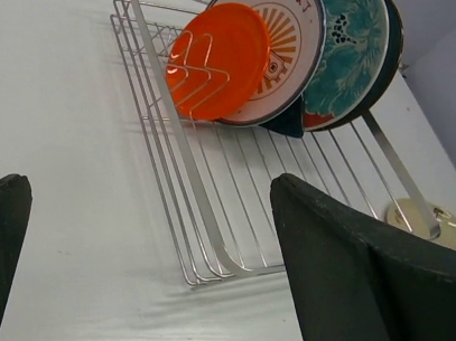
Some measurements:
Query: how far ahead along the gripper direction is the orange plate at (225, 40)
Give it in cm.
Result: About 34.1 cm
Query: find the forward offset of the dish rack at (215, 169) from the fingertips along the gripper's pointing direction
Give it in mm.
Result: About 225 mm
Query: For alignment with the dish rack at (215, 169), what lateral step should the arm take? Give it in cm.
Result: Right 6.5 cm
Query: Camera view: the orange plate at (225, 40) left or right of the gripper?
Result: Right
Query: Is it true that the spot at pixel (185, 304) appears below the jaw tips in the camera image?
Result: Yes
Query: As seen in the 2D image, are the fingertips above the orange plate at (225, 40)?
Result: No
